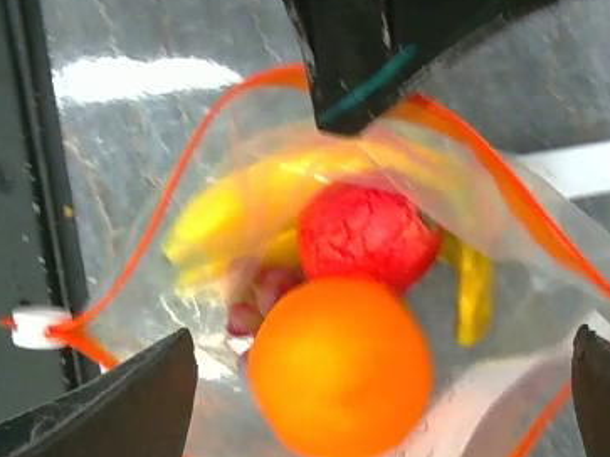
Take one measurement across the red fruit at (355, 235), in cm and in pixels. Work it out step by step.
Real size ≈ 6.7 cm
Opposite edges: (298, 226), (439, 249)
Apparent size = √((439 − 298)² + (249 − 226)²) = 143 px
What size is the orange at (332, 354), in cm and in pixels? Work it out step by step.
Real size ≈ 7.5 cm
Opposite edges: (293, 289), (388, 449)
Apparent size = √((388 − 293)² + (449 − 289)²) = 186 px
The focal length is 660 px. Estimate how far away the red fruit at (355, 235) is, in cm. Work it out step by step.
Depth = focal length × real size / apparent size = 660 × 6.7 / 143 = 30.9 cm
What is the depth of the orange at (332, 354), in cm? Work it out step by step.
Depth = focal length × real size / apparent size = 660 × 7.5 / 186 = 26.6 cm
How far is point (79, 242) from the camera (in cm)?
38.0
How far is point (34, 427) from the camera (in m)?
0.092
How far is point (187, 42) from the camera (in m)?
0.377
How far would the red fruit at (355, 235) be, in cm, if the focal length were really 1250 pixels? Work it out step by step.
Depth = focal length × real size / apparent size = 1250 × 6.7 / 143 = 58.6 cm
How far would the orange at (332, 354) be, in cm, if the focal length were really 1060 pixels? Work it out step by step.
Depth = focal length × real size / apparent size = 1060 × 7.5 / 186 = 42.7 cm
